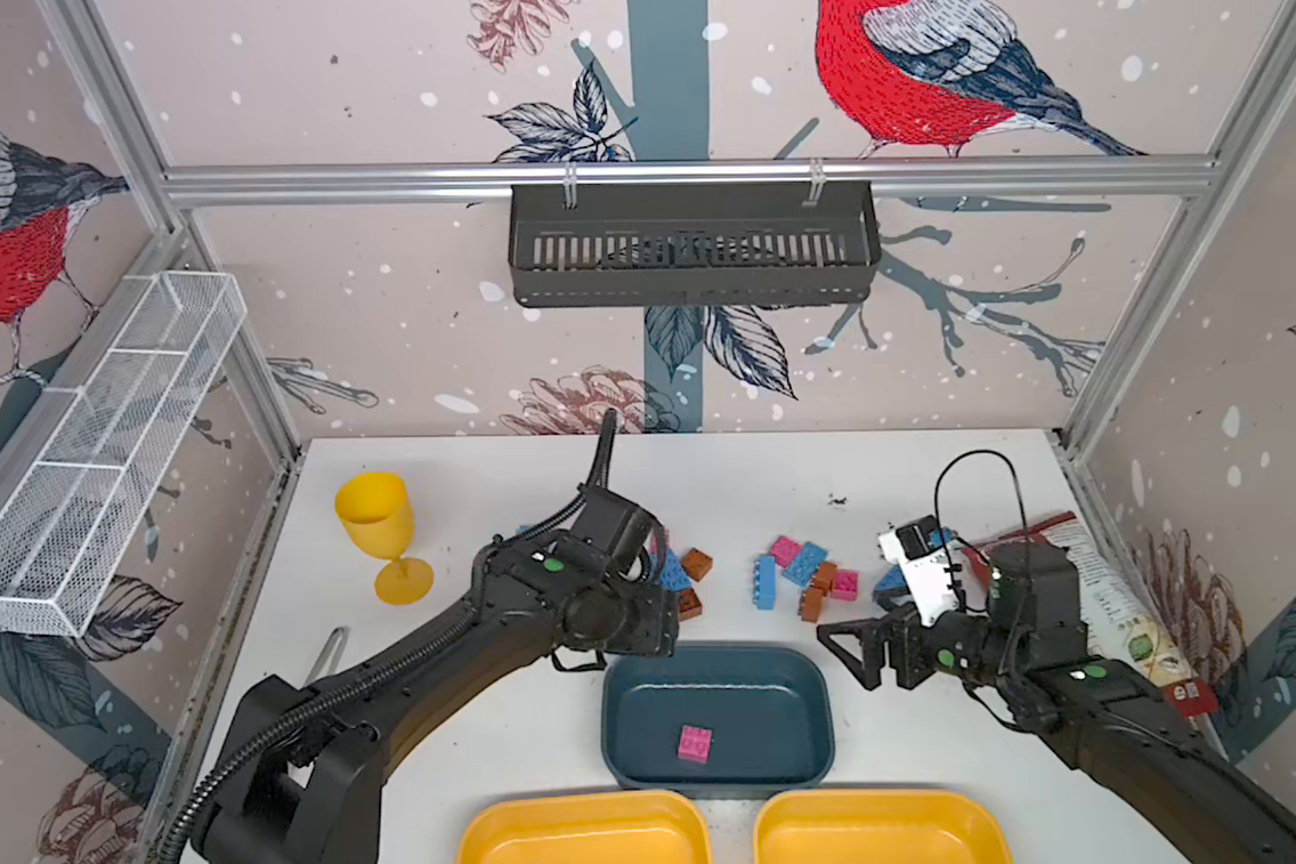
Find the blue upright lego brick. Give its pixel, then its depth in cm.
(766, 580), 106.2 cm
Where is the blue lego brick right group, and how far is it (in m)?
(809, 556), 1.106 m
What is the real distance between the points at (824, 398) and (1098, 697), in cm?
71.5
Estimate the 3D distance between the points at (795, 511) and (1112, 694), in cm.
61.4
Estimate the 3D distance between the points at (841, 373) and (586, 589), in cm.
72.2
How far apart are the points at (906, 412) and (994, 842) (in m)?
0.671
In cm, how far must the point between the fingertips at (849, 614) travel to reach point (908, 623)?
10.8
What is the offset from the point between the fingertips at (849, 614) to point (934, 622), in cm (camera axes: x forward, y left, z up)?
-9.5, -5.3, 0.4
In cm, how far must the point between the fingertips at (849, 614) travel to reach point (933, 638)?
11.2
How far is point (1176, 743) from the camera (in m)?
0.547
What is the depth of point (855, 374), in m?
1.223
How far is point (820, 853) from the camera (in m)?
0.860
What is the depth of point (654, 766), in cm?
92.2
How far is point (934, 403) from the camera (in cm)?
125.0
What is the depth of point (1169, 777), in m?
0.530
